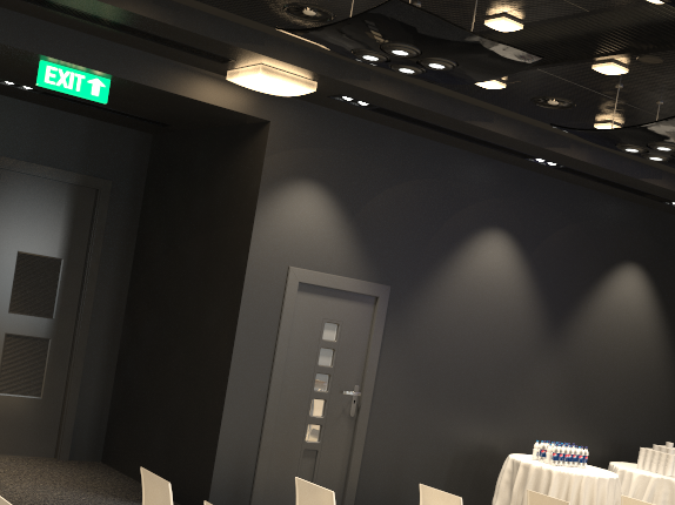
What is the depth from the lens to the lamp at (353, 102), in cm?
829.1
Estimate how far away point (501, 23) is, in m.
6.041
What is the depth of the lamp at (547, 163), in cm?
955.9
